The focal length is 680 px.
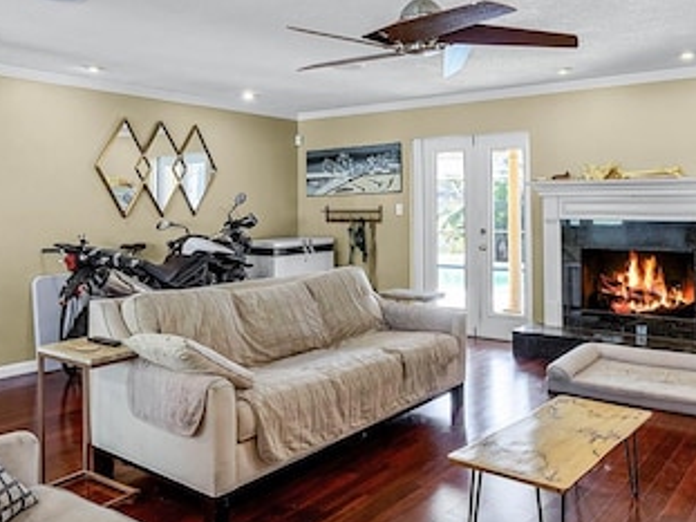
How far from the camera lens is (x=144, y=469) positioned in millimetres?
3268

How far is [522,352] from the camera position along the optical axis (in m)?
6.16

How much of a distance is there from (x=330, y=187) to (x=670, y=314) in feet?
12.5

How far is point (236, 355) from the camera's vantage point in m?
3.84

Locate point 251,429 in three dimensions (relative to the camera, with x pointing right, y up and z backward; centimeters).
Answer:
(-43, -73, -306)

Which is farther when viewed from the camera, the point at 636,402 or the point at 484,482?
the point at 636,402

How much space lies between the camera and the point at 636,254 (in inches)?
236

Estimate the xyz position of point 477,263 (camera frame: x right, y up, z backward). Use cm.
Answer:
(128, 0, -696)

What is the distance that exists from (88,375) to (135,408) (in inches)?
10.6

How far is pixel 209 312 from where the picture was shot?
3.80 m

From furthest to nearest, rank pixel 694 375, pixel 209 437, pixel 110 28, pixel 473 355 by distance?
pixel 473 355
pixel 694 375
pixel 110 28
pixel 209 437

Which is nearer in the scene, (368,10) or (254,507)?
(254,507)

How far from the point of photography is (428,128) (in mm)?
7144

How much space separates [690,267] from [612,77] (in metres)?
1.74

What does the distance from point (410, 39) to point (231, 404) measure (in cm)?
176

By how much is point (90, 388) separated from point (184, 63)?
2.83 metres

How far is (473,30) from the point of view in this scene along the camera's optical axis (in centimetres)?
305

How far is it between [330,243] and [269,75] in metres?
2.62

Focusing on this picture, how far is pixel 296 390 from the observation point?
3.34m

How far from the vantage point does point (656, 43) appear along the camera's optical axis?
15.9ft

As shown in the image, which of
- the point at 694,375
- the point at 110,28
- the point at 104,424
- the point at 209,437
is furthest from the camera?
the point at 694,375

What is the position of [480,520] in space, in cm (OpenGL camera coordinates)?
(55, -109, -307)

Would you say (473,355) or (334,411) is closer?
(334,411)
